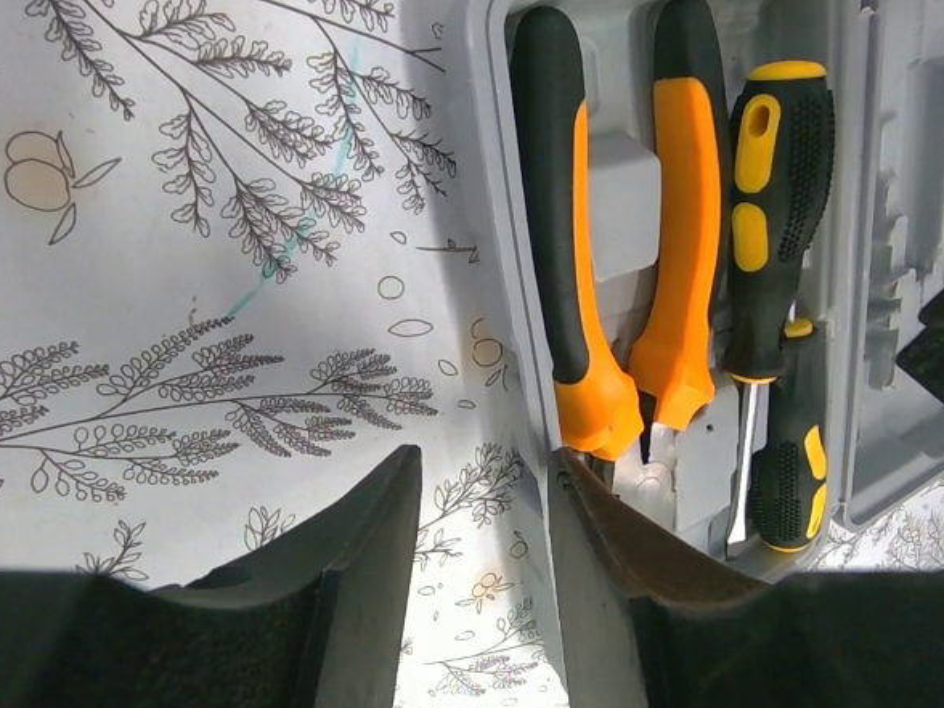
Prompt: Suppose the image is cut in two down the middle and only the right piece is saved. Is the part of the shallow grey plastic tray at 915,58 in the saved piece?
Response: yes

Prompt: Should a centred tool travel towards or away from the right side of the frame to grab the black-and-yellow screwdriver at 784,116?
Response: towards

